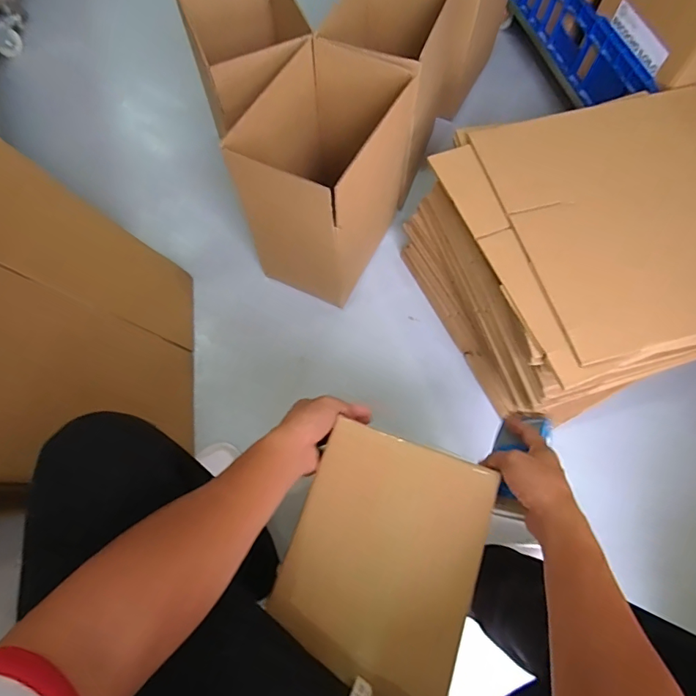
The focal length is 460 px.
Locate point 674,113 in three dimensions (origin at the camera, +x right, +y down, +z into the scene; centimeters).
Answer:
(61.8, -44.3, 86.2)

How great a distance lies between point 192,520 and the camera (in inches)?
14.44

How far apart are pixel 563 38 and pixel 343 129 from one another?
0.65 metres

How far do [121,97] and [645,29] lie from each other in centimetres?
138.6

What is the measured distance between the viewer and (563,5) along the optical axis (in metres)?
1.08

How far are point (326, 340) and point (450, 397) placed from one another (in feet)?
0.98

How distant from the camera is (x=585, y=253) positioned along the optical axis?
0.75 m

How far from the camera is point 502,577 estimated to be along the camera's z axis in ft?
2.12

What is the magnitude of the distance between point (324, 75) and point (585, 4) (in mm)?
668

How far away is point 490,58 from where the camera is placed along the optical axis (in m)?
1.28

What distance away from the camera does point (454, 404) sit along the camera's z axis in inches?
36.89

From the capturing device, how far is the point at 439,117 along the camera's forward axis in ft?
3.95

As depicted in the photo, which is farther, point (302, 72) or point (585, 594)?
point (302, 72)

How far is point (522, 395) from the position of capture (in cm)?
76.0

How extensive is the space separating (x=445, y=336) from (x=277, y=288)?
386 mm

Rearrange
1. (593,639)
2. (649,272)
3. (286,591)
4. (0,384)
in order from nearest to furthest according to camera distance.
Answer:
(593,639) < (286,591) < (0,384) < (649,272)

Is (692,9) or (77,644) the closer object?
(77,644)

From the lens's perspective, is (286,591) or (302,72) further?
(302,72)

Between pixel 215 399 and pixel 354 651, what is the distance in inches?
26.22

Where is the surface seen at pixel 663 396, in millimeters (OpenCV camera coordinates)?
(684, 106, 989)

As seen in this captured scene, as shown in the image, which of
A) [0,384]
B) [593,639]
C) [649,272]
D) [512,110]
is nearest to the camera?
[593,639]

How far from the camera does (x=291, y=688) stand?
45.3cm

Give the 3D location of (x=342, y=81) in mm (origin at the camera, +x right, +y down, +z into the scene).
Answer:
(-10, -497, 850)
